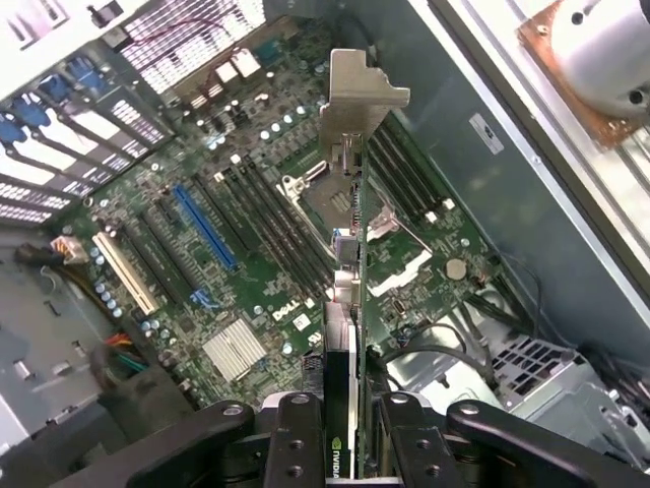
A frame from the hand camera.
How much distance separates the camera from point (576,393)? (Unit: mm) 280
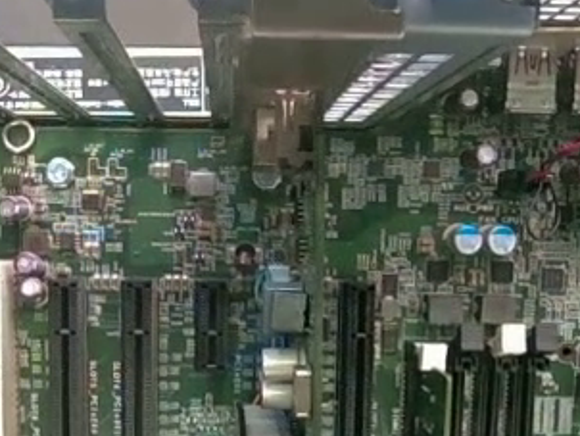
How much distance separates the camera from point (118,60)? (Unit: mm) 137
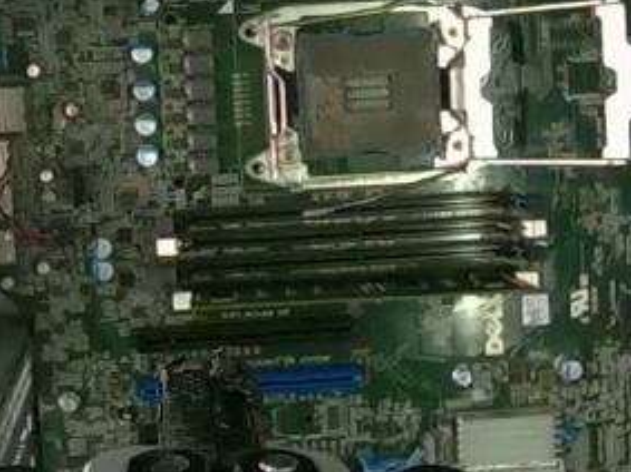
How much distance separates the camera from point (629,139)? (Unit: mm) 340
